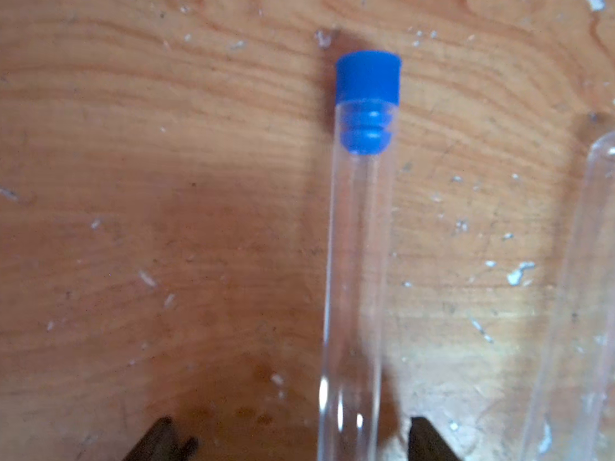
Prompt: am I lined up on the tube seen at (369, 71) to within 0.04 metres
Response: no

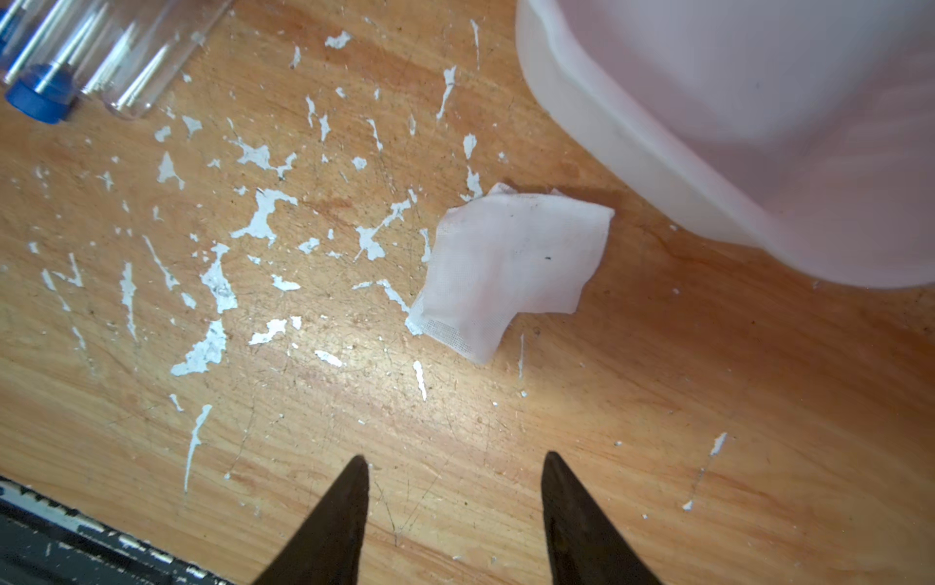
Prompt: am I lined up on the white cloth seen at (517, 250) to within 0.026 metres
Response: no

